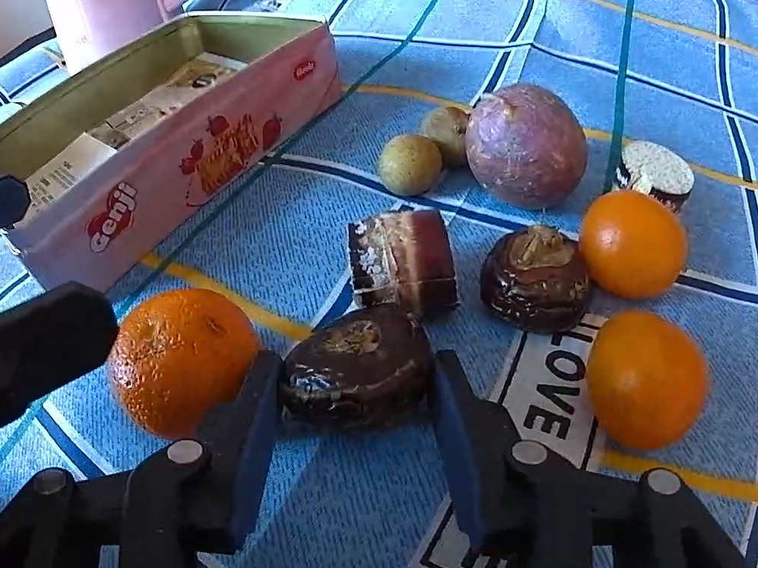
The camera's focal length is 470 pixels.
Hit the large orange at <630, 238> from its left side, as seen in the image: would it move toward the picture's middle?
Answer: no
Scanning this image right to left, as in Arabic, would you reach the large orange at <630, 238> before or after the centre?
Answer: before
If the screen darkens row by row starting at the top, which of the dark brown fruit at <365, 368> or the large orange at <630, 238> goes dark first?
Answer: the large orange
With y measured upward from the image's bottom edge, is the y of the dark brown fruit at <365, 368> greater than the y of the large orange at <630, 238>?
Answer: no
